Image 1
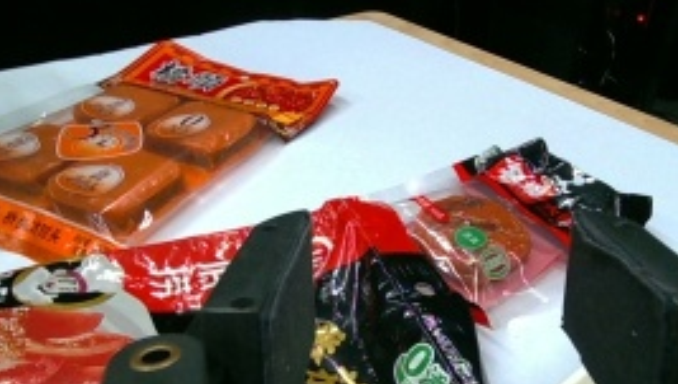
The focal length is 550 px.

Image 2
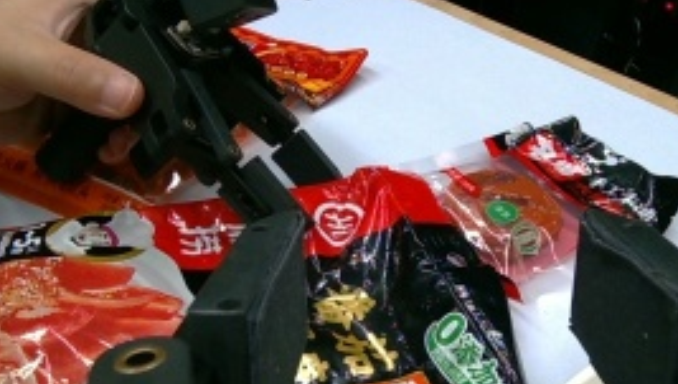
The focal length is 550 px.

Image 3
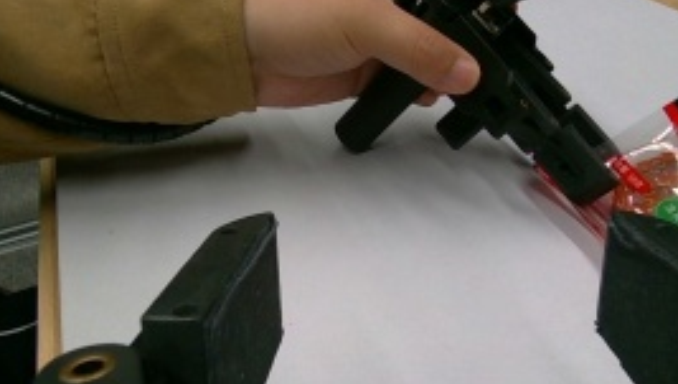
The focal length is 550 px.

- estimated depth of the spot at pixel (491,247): 26.1 centimeters
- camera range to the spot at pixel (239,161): 33.5 centimeters
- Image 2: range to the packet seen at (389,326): 22.3 centimeters
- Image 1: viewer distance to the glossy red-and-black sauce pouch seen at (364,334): 23.4 centimeters
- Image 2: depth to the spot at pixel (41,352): 18.3 centimeters
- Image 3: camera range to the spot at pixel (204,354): 7.1 centimeters
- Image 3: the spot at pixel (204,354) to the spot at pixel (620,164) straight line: 25.7 centimeters
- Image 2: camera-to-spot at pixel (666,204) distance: 28.7 centimeters
